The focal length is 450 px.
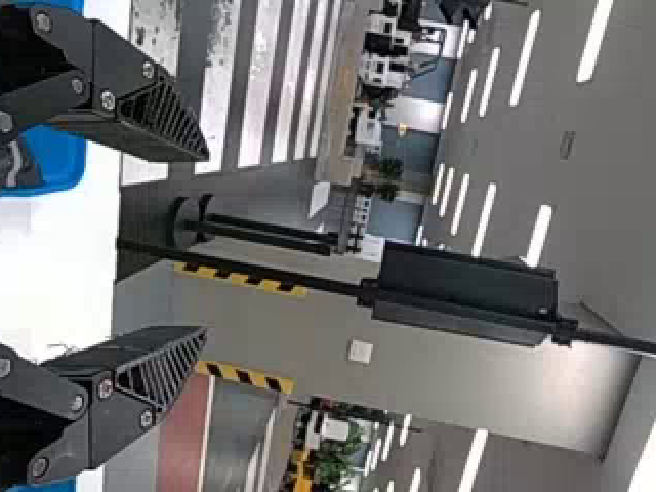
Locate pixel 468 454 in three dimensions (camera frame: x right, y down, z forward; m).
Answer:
(1.554, 2.303, 4.795)

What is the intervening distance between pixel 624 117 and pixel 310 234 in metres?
2.447

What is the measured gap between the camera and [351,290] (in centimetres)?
171.3

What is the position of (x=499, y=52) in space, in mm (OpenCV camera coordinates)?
(3069, -3476, 7714)

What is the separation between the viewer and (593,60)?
12.400 feet

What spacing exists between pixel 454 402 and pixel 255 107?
99.09 inches

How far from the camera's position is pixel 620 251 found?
2.769 metres

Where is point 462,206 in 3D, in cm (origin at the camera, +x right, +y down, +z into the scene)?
(250.3, -74.4, 810.7)

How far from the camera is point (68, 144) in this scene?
0.447 metres

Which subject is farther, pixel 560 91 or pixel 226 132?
pixel 560 91

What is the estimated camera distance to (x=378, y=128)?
9.548 m

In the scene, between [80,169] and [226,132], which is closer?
[80,169]

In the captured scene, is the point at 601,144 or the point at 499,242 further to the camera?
the point at 499,242

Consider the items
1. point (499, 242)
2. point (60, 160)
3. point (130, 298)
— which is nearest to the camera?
point (60, 160)

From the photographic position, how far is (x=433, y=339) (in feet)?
8.186

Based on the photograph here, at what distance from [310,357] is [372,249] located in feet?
31.667

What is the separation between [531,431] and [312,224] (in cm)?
523.0

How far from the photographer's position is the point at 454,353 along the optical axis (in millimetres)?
2496

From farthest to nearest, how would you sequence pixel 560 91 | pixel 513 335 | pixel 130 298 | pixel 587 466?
1. pixel 560 91
2. pixel 587 466
3. pixel 130 298
4. pixel 513 335

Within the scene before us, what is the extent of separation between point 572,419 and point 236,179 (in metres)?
2.751

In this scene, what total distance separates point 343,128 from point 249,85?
13.429 feet

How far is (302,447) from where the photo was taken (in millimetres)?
9447

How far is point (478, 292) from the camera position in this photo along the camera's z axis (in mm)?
1708
